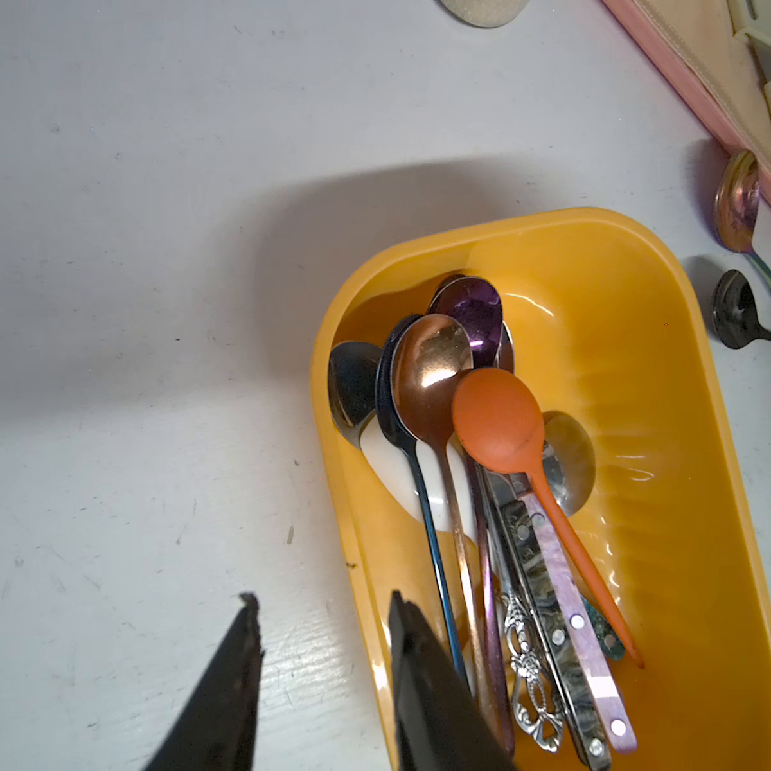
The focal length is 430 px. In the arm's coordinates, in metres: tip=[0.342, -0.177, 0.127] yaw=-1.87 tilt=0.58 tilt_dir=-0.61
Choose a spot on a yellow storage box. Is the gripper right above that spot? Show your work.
Yellow storage box: at (647, 399)
Where the gripper would land: (277, 511)
Gap right in the image ~ 0.167 m
Gap up in the image ~ 0.049 m
Image right, in the arm's axes = (cos(yaw), sin(yaw)) = (cos(-1.87), sin(-1.87)) = (-0.295, -0.956)
Image up, in the arm's axes = (-sin(yaw), cos(yaw)) = (0.956, -0.295)
Move = gap right * image right + gap up * image up = 0.167 * (-0.295, -0.956) + 0.049 * (0.956, -0.295) = (-0.002, -0.174) m
Goal = tip + move = (0.342, -0.177) + (-0.002, -0.174) = (0.340, -0.351) m
Length of the move = sqrt((-0.002)**2 + (-0.174)**2) = 0.174 m
Lined up (within 0.02 m)? 0.174 >= 0.02, so no
